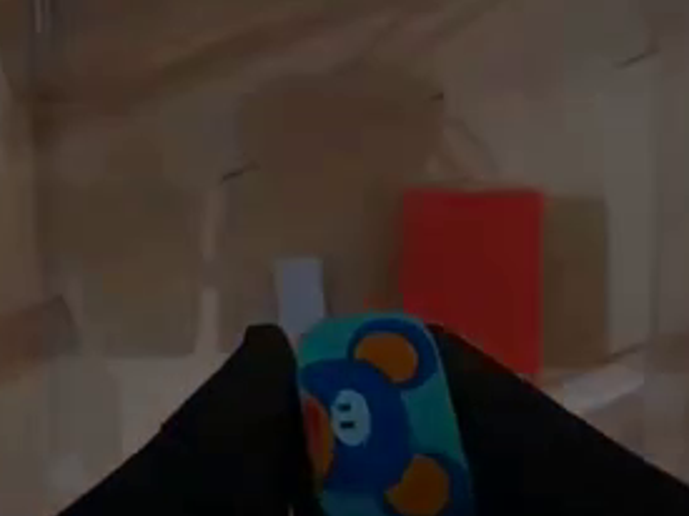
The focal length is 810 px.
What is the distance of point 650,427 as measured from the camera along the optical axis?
0.17 meters

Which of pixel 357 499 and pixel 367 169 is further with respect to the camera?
pixel 367 169

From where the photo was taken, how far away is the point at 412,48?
15.6 centimetres

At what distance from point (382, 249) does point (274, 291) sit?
2.3 cm

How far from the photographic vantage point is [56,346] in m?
0.16

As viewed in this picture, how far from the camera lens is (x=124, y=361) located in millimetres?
165

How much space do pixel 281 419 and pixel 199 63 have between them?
9.6cm

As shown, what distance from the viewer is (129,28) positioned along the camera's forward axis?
0.508ft

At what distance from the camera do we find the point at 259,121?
0.16 m

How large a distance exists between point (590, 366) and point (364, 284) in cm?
4.8

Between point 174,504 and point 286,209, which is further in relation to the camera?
point 286,209

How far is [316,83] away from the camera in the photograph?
157 mm

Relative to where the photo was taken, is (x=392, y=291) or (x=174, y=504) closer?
(x=174, y=504)

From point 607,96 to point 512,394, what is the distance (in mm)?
92

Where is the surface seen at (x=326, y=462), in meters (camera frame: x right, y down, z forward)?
(-0.002, 0.021, 0.083)

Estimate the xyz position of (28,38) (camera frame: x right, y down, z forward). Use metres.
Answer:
(-0.062, -0.043, 0.155)

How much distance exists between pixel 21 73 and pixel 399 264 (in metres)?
0.08

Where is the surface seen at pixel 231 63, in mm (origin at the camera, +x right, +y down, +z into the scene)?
(-22, -38, 156)

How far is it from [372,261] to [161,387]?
0.05 m

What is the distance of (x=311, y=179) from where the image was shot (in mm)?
160

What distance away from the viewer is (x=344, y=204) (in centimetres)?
16.0
